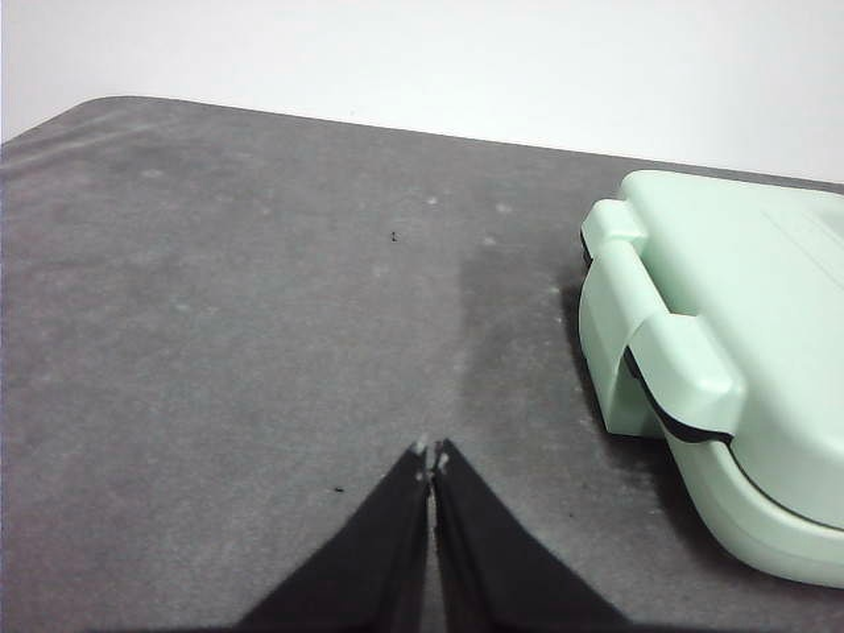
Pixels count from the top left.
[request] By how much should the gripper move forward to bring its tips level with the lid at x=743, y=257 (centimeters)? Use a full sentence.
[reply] The remaining forward travel before the fingers are even with the lid at x=743, y=257 is 17.6 cm.
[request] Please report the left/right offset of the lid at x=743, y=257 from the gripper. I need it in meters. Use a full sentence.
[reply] The side offset from the fingertips to the lid at x=743, y=257 works out to 0.148 m to the right.
